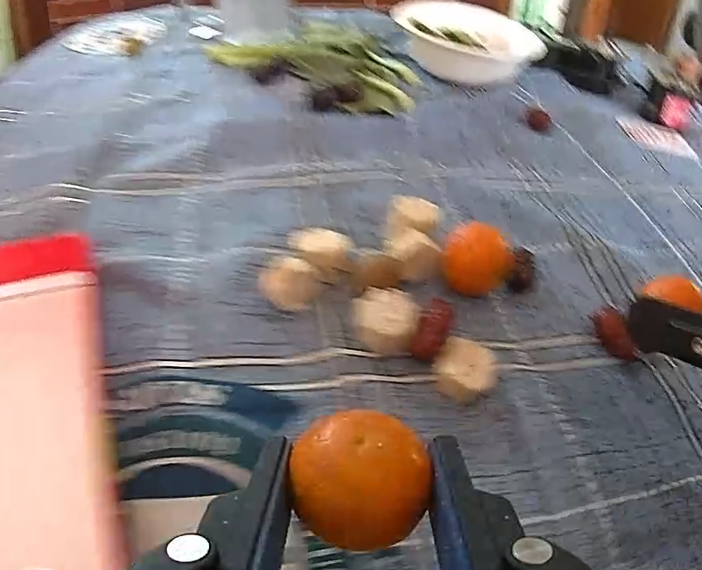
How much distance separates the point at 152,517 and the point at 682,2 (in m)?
5.318

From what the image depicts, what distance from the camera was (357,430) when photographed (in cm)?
10.6

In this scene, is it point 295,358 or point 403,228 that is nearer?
point 295,358

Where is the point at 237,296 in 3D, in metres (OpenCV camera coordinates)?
(-0.053, 0.005, 0.241)

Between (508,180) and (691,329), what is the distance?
213 millimetres

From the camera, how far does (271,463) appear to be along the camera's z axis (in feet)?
0.336

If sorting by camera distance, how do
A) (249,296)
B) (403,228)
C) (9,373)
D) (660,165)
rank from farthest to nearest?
(660,165)
(403,228)
(249,296)
(9,373)

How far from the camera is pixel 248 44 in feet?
1.592

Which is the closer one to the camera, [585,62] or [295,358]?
[295,358]

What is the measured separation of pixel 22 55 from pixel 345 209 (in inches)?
51.08

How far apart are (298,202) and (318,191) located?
17 mm

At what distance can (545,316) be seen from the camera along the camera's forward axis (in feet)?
0.816

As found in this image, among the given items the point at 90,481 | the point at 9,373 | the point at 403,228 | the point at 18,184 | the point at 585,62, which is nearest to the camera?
the point at 90,481

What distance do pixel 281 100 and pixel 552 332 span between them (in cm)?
29.7

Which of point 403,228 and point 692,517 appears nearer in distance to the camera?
point 692,517

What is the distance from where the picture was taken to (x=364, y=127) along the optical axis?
38.0 centimetres

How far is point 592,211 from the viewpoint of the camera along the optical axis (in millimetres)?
331

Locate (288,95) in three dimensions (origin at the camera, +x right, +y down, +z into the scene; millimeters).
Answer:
(-53, -164, 425)

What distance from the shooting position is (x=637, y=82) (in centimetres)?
54.6

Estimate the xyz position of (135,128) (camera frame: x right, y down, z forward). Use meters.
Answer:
(-0.166, -0.123, 0.366)

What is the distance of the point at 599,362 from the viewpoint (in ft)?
0.745

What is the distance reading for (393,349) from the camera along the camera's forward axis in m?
0.219

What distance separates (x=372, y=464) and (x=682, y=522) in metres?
0.156
